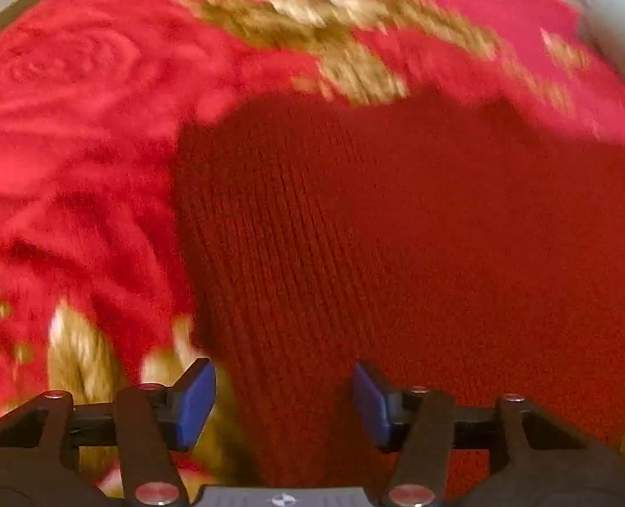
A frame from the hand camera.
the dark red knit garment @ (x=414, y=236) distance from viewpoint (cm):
23.8
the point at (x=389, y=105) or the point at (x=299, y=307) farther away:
point at (x=389, y=105)
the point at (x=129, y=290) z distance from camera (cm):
21.1
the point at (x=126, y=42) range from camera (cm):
35.1
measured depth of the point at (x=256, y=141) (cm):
24.9
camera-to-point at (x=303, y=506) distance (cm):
5.7
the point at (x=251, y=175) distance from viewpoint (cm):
23.6
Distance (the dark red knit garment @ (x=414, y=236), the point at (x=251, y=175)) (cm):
9.6
